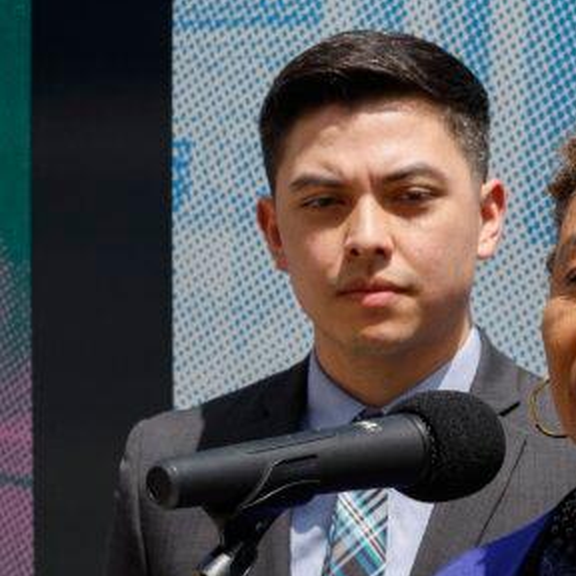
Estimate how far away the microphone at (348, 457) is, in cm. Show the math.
Opposite edges: (150, 468), (505, 441)
Physical span parallel to the image plane: about 16.9 cm
Span in the image = sqrt((505 - 150)^2 + (468 - 441)^2) = 356 px
Focal length: about 6000 px
Distance = focal length * physical span / span in the image = 6000 * 16.9 / 356 = 284.8 cm
